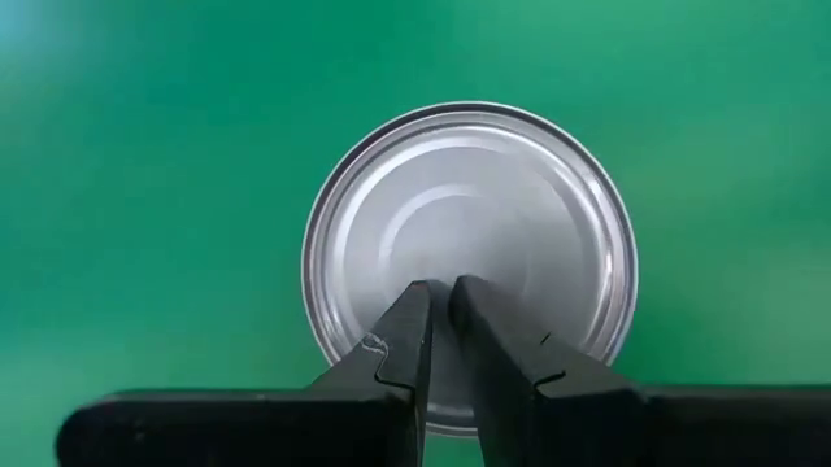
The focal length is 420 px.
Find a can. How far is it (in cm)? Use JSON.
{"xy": [469, 192], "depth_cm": 11.1}
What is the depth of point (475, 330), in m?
0.086
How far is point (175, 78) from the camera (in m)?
0.139
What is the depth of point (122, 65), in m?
0.143
